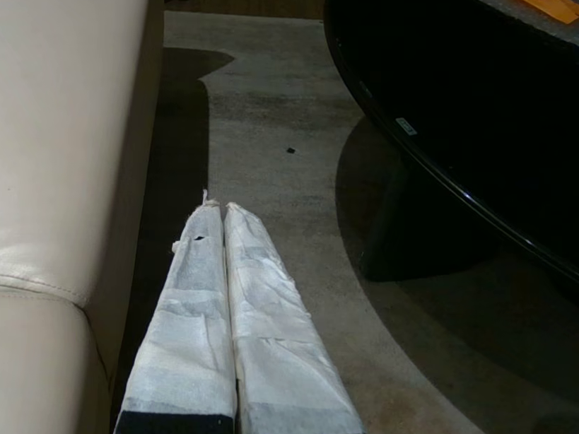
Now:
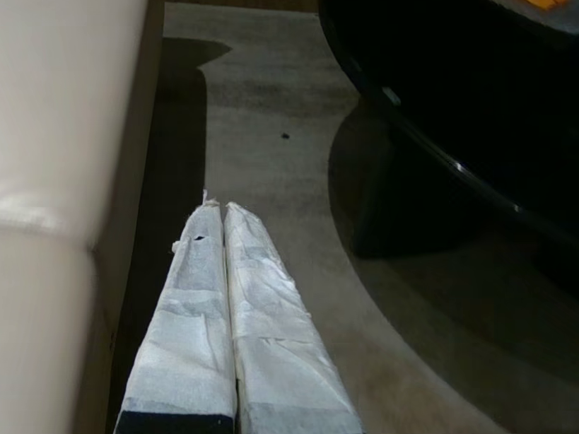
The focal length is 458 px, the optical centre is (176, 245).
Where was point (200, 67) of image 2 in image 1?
[202, 78]
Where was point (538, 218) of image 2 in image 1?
[572, 266]
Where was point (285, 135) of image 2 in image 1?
[290, 149]
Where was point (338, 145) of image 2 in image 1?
[345, 159]
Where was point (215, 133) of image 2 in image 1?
[219, 148]
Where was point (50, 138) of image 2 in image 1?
[40, 181]
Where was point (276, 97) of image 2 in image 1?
[281, 109]
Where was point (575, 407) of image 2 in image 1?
out of view
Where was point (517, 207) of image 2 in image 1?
[548, 253]
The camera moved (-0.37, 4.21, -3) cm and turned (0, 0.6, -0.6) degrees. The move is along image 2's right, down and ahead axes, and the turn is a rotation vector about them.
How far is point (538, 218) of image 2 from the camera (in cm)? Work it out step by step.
Same point in image 1: (572, 266)
Lens distortion: too large to triangulate
Depth by eye ~ 38.7 cm
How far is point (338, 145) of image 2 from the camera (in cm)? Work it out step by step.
Same point in image 1: (345, 159)
Lens distortion: small
Without the rotation = (345, 159) rotated by (0, -0.6, 0.6) degrees = (340, 161)
Parallax in y = 161 - 145 = 16 px
Pixels from centre = 161 - 245 = -84 px
Depth = (focal length * move down - pixels from centre * move ahead) / parallax = (458 * 4.21 - (-84) * (-3)) / 16 = (1928.18 - 252) / 16 = 1676.18 / 16 = 104.8 cm
